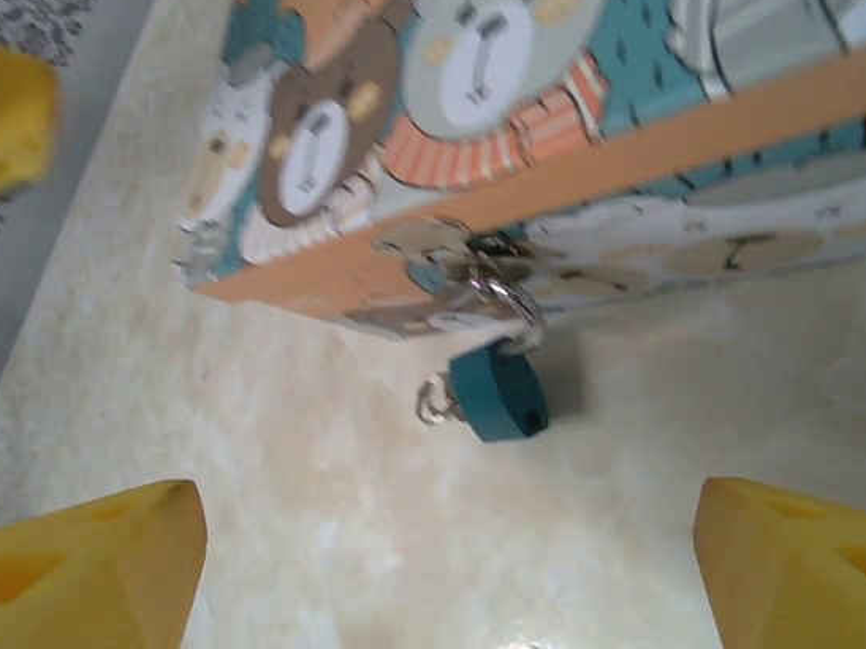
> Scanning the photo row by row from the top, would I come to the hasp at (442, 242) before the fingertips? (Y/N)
Y.
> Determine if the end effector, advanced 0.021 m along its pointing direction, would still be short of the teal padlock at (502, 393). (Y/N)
Y
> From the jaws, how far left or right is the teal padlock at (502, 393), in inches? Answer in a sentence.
The TCP must translate sideways to align with the teal padlock at (502, 393), by 0.5 in right.
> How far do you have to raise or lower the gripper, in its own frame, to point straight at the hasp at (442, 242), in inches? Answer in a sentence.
The up/down move of the end effector in its own frame that lines it up with the hasp at (442, 242) is 1.0 in up.
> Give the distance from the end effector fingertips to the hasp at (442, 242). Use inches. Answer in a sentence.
The hasp at (442, 242) sits 1.9 in from the gripper's fingertips.
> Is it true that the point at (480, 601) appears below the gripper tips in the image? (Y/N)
Y.
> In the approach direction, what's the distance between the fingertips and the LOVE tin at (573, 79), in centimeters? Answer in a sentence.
The LOVE tin at (573, 79) lies ahead of the gripper tips, along the gripper axis, by 2.3 cm.
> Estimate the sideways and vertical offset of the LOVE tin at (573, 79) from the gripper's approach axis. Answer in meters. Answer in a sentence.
The sideways and vertical offset from the gripper's axis to the LOVE tin at (573, 79) is 0.018 m right and 0.059 m up.
